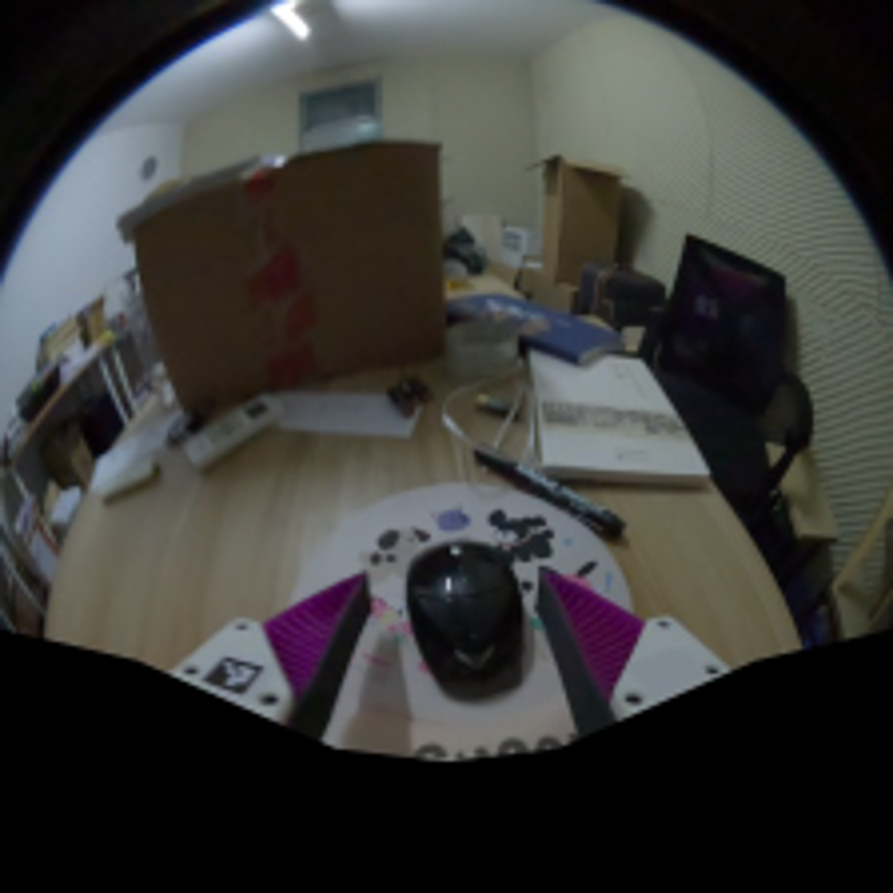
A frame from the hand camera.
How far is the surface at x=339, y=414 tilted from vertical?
about 89 deg
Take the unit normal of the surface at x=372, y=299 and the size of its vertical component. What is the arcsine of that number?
about 1 deg
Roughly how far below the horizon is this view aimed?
about 40 deg
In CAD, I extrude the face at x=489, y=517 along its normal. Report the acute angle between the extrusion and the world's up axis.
about 2 deg
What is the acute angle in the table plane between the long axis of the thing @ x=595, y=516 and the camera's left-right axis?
about 43 deg
